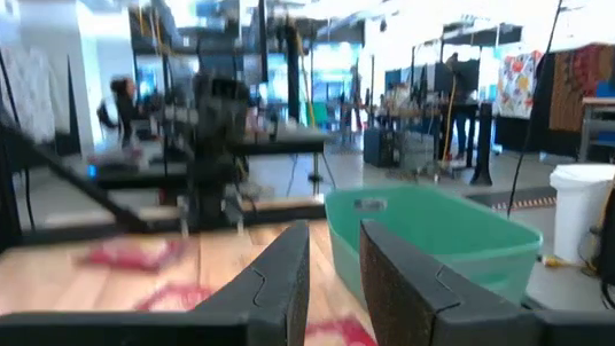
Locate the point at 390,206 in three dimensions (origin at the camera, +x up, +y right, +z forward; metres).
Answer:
(-0.054, 0.134, 0.605)

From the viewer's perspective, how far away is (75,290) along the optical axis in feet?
1.71

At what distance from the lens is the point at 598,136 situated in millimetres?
4040

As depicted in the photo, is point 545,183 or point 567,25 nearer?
point 545,183

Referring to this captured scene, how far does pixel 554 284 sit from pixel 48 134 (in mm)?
5705

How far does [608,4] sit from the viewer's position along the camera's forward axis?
13.941 ft

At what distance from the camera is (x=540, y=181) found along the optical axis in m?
4.00

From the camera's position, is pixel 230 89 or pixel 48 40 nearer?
pixel 230 89

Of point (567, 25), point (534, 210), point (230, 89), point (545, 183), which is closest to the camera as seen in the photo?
point (230, 89)

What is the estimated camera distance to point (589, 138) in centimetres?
413.7

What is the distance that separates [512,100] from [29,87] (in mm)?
6377

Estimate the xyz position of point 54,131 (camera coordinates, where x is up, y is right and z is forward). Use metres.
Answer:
(0.572, -3.454, 5.028)

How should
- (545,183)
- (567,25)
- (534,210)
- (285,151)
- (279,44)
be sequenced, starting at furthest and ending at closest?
(567,25), (545,183), (534,210), (279,44), (285,151)

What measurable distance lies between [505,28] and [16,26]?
631.8 cm

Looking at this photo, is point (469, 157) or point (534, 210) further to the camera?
point (469, 157)

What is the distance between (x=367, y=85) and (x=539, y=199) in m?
2.69

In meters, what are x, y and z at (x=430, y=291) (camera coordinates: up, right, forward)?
(-0.021, 0.021, 0.065)

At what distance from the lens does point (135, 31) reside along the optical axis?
4.92 m

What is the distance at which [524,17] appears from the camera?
486.6 centimetres

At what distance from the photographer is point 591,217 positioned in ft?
6.80

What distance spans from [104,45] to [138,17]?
58.4 cm

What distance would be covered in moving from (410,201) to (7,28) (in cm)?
586.8

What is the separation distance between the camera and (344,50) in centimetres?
523.7
